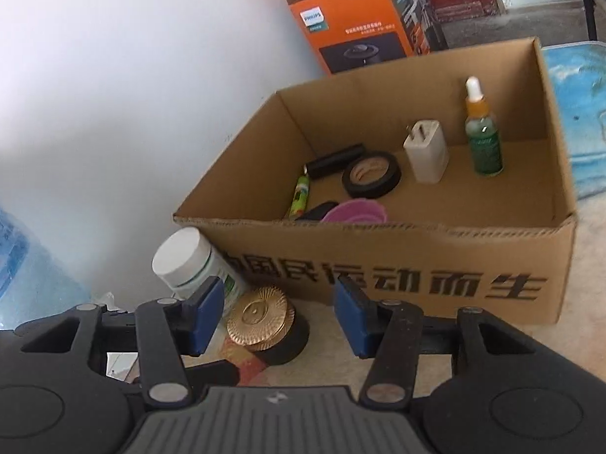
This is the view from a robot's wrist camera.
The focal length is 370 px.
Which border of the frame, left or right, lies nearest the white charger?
right
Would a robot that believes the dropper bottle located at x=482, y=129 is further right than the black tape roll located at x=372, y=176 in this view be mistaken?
no
